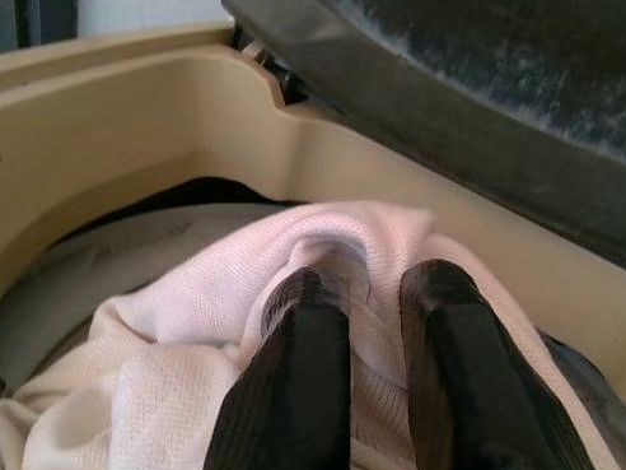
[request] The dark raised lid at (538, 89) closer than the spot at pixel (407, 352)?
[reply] No
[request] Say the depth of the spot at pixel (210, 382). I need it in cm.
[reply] 10
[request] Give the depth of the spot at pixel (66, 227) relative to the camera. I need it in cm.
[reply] 29
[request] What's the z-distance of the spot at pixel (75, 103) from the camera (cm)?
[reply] 28
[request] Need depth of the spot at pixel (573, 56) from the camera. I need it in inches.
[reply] 11
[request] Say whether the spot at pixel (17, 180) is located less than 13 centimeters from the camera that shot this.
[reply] No
